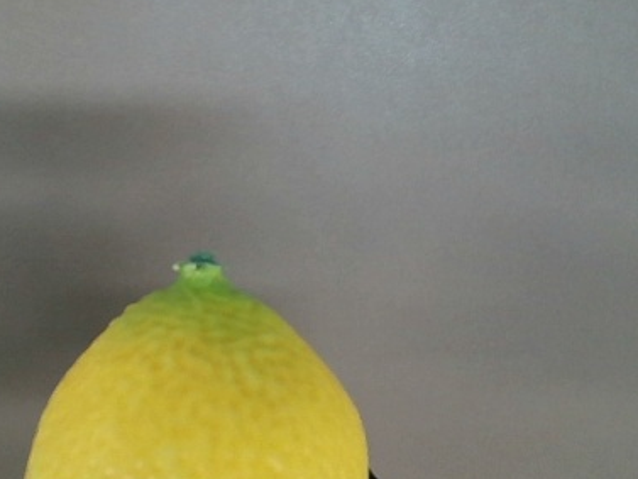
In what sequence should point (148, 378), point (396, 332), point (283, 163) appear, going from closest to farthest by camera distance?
point (148, 378), point (283, 163), point (396, 332)

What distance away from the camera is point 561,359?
1.109 ft

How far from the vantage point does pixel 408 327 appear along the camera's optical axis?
1.057ft

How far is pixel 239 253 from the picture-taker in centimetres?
30.1

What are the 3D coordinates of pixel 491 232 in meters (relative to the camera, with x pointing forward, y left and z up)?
(0.316, -0.081, 0.003)

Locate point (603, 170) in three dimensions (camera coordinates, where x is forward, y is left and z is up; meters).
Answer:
(0.315, -0.132, 0.032)

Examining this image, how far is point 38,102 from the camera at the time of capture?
0.272m

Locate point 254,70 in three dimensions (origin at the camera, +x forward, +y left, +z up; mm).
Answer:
(282, 28, 73)

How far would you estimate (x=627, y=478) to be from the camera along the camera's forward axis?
1.187ft

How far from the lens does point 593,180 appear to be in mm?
316

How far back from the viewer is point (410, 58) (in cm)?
29.0

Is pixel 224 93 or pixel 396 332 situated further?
pixel 396 332

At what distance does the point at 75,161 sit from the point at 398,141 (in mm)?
144

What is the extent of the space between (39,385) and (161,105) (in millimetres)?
146

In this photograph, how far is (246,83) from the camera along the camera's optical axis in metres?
0.283

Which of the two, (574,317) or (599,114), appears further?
(574,317)

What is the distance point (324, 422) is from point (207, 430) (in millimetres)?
20

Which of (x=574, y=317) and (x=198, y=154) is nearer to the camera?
(x=198, y=154)

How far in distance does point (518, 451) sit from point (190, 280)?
28.2cm

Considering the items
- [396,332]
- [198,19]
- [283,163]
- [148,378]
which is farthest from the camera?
[396,332]

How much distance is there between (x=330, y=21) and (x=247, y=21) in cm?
3.6

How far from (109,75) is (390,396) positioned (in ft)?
0.664

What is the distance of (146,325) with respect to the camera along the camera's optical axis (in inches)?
4.12
